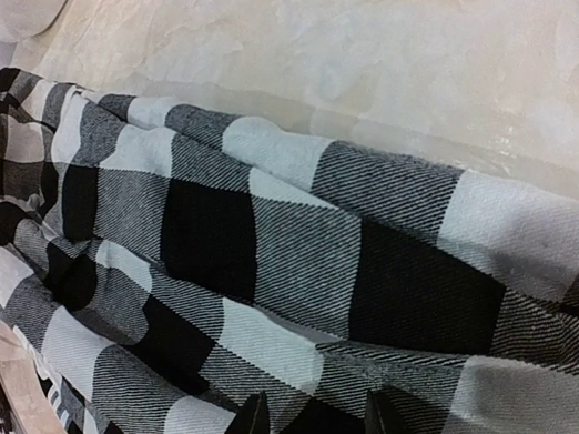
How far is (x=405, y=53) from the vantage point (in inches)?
4.55

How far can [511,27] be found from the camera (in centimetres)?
9.5

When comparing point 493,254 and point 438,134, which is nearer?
point 493,254

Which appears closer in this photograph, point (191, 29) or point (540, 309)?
point (540, 309)

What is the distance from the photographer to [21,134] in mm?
259

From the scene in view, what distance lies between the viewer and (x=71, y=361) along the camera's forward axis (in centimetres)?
13.4

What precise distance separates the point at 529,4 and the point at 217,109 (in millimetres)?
132

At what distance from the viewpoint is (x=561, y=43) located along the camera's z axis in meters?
0.09

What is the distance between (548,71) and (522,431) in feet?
0.33

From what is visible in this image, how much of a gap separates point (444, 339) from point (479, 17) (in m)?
0.10

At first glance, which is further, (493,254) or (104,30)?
(104,30)

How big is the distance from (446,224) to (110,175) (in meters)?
0.13

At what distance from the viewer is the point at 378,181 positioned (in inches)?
3.84

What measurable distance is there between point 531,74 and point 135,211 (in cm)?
14.8

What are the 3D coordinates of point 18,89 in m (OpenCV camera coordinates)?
(-0.244, -0.112, 0.266)

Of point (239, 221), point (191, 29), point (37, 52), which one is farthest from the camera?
point (37, 52)

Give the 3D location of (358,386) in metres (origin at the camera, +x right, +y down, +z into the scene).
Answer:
(0.018, 0.046, 0.095)

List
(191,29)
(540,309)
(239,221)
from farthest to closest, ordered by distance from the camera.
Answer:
(191,29) > (239,221) > (540,309)

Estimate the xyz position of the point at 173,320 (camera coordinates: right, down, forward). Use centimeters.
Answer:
(-4.5, 4.0, 13.8)

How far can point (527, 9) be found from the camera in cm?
9.1

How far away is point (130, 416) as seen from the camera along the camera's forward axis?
11.8 centimetres

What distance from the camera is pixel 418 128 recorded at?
0.11 meters

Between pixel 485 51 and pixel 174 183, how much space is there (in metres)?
0.12
